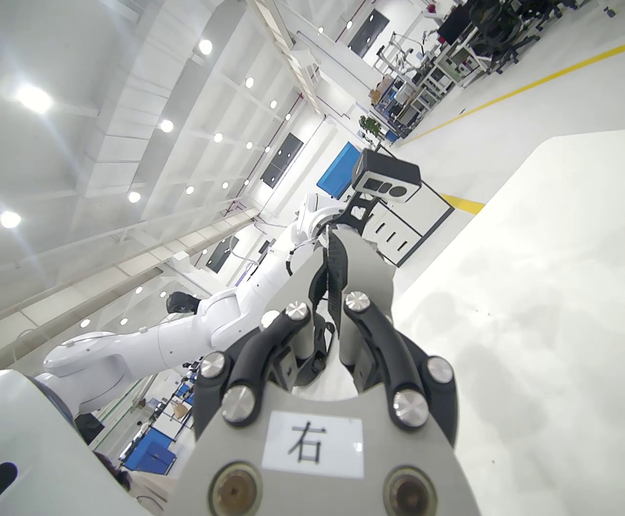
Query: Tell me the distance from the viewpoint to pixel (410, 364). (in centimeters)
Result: 6.4 centimeters.
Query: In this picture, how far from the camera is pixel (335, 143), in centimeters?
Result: 654.7 centimeters.
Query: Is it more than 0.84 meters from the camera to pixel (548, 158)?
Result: No.
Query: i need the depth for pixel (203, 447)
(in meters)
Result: 0.050 meters.
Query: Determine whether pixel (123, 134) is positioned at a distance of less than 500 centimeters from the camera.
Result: Yes.
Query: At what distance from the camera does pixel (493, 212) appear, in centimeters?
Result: 46.7 centimeters.
